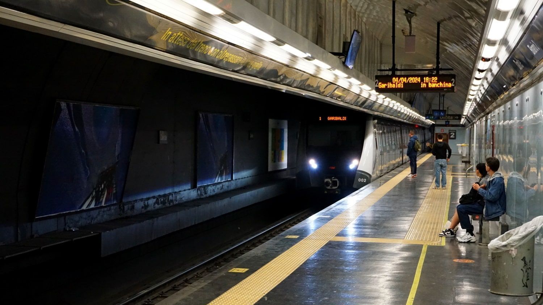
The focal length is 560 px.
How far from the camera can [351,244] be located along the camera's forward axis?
284 inches

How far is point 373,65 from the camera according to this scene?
72.3 ft

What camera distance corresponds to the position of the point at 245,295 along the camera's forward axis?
504cm

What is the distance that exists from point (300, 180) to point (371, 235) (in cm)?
809

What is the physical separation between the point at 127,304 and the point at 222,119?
6645 millimetres

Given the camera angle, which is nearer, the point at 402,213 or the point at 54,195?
the point at 54,195

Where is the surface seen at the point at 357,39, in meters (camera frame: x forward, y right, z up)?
(13.41, 2.07, 2.73)

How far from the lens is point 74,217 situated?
7.94 m

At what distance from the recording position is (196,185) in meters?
11.8

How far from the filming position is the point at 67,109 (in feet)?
24.8

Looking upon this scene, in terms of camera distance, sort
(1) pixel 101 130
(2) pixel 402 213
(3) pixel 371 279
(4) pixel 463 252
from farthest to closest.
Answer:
(2) pixel 402 213, (1) pixel 101 130, (4) pixel 463 252, (3) pixel 371 279

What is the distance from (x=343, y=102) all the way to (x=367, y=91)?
1.68m

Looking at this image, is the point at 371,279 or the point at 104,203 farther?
the point at 104,203

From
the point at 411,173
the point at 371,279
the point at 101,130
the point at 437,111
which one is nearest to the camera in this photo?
the point at 371,279

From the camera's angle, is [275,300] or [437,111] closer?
[275,300]

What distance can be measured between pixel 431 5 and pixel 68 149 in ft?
26.9

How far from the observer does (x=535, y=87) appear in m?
5.14

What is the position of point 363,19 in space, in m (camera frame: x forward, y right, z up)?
(18.97, 3.15, 4.54)

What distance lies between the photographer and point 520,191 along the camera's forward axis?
19.2 feet

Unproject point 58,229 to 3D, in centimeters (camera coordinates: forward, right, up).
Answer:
(761, -291, -106)

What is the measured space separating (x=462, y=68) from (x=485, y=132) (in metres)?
4.63

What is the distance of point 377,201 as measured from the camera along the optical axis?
1184cm

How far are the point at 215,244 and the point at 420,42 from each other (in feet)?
36.5
